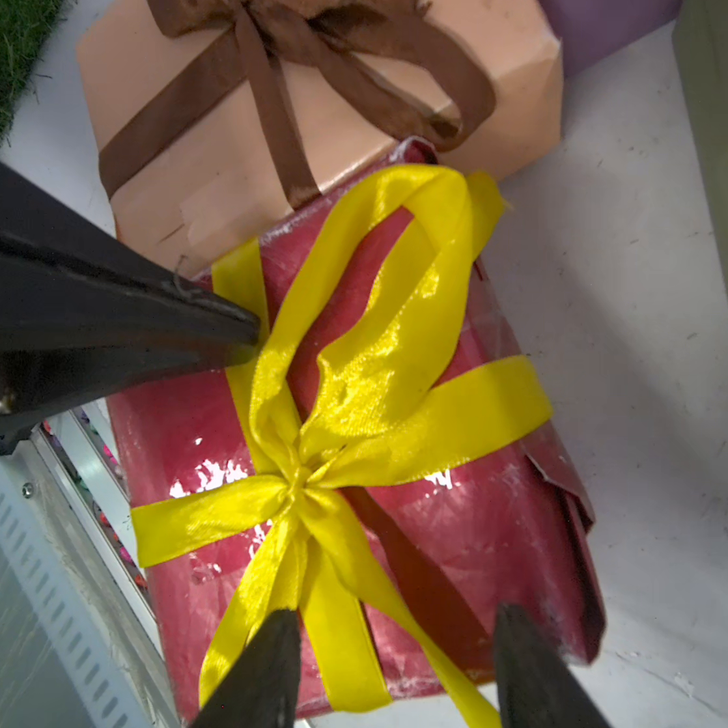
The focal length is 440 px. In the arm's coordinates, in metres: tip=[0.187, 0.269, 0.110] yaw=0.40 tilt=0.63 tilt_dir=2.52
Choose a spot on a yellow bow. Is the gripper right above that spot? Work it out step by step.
Yellow bow: at (297, 483)
Spot straight below the gripper: (421, 595)
Gap right in the image ≈ -0.035 m
Gap up in the image ≈ 0.026 m
Image right, in the arm's axes = (cos(yaw), sin(yaw)) = (cos(0.40), sin(0.40)) = (0.921, 0.389)
Image up, in the arm's axes = (-sin(yaw), cos(yaw)) = (-0.389, 0.921)
Move = gap right * image right + gap up * image up = -0.035 * (0.921, 0.389) + 0.026 * (-0.389, 0.921) = (-0.042, 0.010) m
Goal = tip + move = (0.187, 0.269) + (-0.042, 0.010) = (0.145, 0.279) m
Length of the move = sqrt((-0.042)^2 + 0.010^2) = 0.043 m
Lined up (within 0.02 m)? 0.043 >= 0.02, so no
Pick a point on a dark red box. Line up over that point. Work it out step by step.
Dark red box: at (483, 533)
Spot straight below the gripper: (421, 595)
Gap right in the image ≈ 0.016 m
Gap up in the image ≈ 0.016 m
Image right, in the arm's axes = (cos(yaw), sin(yaw)) = (cos(0.40), sin(0.40)) = (0.921, 0.389)
Image up, in the arm's axes = (-sin(yaw), cos(yaw)) = (-0.389, 0.921)
Move = gap right * image right + gap up * image up = 0.016 * (0.921, 0.389) + 0.016 * (-0.389, 0.921) = (0.009, 0.021) m
Goal = tip + move = (0.187, 0.269) + (0.009, 0.021) = (0.196, 0.290) m
Length of the move = sqrt(0.009^2 + 0.021^2) = 0.023 m
Lined up to begin with (within 0.02 m)? 0.023 >= 0.02, so no
